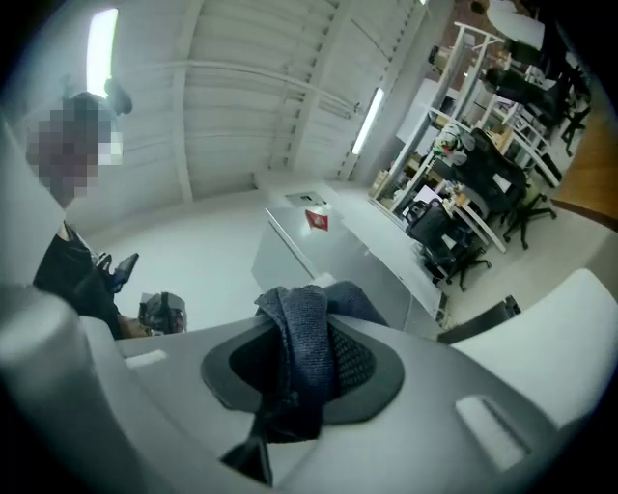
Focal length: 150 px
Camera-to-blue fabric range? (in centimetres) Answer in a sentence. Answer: I'd estimate 8.3 cm.
